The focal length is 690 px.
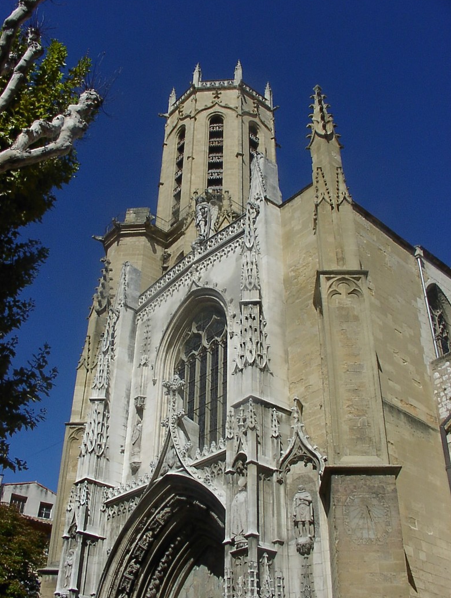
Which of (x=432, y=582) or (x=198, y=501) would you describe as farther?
(x=198, y=501)

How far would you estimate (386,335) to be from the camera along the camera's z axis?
14743 millimetres

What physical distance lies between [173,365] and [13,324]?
8.75 m

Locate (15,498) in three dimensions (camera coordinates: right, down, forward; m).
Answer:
(-11.58, 11.04, 38.38)

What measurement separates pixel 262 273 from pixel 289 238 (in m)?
1.27

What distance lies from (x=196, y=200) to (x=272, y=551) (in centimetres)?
1190

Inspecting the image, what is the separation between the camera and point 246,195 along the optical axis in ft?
87.7

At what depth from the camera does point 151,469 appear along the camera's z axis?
15864 millimetres

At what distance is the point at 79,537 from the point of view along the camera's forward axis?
15.9 metres

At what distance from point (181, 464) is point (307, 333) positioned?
12.8 feet

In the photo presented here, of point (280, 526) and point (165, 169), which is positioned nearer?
point (280, 526)

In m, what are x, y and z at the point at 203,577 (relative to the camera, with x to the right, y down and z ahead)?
(-0.48, 5.97, 14.83)

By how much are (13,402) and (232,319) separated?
7449 millimetres

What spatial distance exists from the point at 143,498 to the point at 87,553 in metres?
1.95

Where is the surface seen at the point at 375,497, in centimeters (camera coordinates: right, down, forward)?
(234, 310, 1080)

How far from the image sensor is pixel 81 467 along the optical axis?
17.2m

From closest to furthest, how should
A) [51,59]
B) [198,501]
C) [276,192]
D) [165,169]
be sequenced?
[51,59] < [198,501] < [276,192] < [165,169]

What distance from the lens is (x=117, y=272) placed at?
2348 centimetres

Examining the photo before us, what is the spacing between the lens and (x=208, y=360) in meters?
17.4

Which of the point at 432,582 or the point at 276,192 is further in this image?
the point at 276,192

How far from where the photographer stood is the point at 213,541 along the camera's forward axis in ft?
48.1

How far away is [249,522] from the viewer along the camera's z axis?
39.5 feet

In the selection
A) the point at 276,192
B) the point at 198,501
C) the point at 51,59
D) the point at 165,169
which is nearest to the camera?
the point at 51,59
